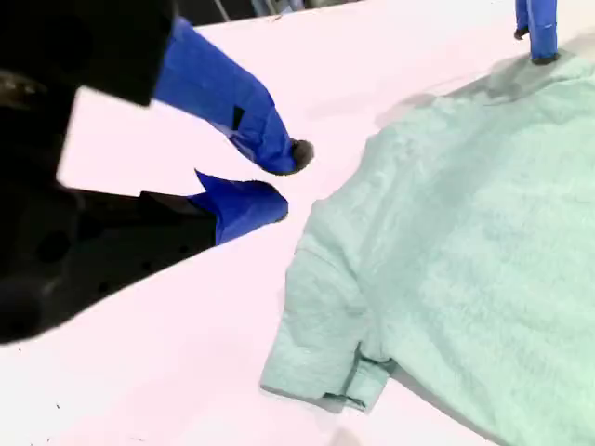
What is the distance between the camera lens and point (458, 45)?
0.961ft

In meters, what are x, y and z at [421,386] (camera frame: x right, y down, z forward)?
(0.043, 0.080, 0.170)

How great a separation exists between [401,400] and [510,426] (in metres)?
0.041

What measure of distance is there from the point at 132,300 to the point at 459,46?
0.309m

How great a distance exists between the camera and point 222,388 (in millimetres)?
214

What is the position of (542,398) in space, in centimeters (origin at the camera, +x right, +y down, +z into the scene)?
(8.2, 7.4, 15.0)

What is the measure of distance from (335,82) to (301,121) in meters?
0.049

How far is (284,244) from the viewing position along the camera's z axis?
0.256m

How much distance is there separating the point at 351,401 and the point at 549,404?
0.077 m

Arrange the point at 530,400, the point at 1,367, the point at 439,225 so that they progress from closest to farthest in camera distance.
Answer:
the point at 530,400 → the point at 439,225 → the point at 1,367

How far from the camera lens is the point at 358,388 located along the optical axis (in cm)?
18.2

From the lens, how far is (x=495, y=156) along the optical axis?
0.216m

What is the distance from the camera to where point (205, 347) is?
23.6 centimetres

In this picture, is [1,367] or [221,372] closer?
[221,372]

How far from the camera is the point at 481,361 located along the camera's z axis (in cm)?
16.6

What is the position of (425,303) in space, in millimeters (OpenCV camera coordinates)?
(50, 46, 190)

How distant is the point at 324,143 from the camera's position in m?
0.298

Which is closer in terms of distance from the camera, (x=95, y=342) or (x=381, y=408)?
(x=381, y=408)

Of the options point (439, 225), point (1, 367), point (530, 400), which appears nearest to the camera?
point (530, 400)

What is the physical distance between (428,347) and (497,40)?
0.757 feet

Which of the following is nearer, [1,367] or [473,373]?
[473,373]

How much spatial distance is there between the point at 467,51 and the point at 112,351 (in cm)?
32.9

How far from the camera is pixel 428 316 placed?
0.611 feet
